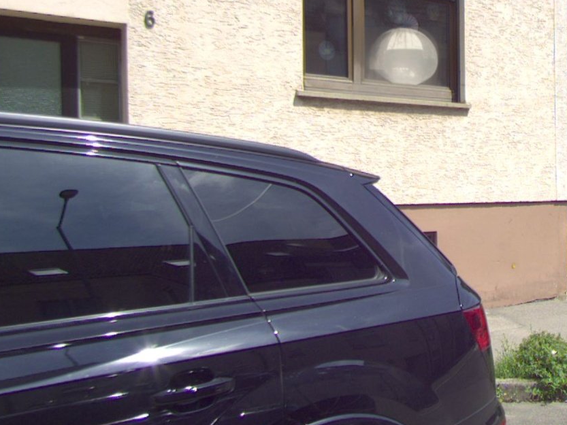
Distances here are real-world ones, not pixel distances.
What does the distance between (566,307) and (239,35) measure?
4607mm

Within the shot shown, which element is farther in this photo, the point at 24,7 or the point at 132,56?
the point at 132,56

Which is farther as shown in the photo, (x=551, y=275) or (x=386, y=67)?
(x=551, y=275)

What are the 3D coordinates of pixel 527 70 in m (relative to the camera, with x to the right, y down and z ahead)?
(2.88, -1.62, 7.60)

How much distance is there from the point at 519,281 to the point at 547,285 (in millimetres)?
495

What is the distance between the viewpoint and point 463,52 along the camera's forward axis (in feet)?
23.8

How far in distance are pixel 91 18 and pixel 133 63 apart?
1.45 feet

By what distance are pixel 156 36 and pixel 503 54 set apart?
3.87m

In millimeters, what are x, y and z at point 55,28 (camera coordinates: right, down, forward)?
(-1753, -1402, 5736)

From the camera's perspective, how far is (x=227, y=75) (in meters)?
6.15

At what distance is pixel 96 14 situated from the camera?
5659mm

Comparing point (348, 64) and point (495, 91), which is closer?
point (348, 64)

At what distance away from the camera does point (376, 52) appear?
22.8 ft

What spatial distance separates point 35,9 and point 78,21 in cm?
34

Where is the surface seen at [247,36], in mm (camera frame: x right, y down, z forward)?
(-296, -1522, 6206)

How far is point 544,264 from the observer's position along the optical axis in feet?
25.6

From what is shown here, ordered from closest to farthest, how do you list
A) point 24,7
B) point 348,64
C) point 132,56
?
1. point 24,7
2. point 132,56
3. point 348,64

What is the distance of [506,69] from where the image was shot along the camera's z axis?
7.45 m

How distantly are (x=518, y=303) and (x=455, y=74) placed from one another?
2.67 metres

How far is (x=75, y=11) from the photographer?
561cm

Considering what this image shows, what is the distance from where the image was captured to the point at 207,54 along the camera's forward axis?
19.8 feet

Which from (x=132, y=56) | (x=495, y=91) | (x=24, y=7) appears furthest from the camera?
(x=495, y=91)

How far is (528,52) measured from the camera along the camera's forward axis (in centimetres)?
757
